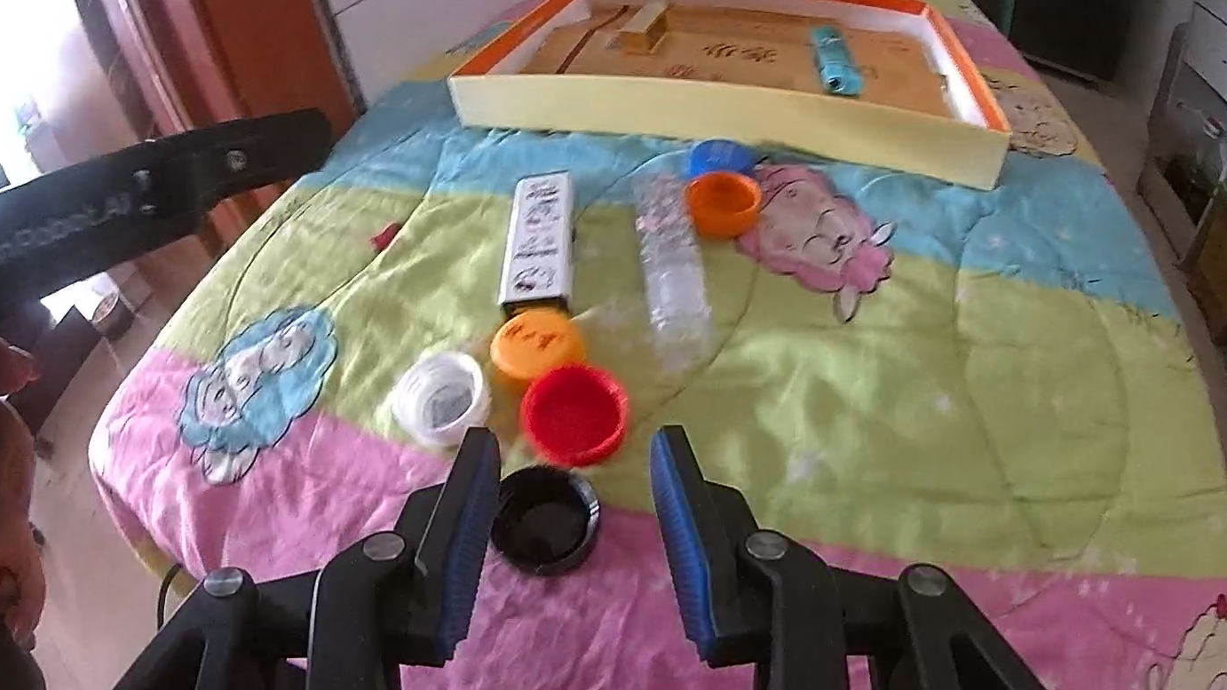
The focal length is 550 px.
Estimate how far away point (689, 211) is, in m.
0.21
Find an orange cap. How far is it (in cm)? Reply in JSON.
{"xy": [533, 344], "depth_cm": 17.4}
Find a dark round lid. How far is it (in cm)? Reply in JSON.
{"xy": [548, 511], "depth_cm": 14.1}
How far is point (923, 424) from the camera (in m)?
0.14
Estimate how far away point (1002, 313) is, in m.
0.16
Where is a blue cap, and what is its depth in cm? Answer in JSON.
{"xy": [710, 154], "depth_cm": 23.2}
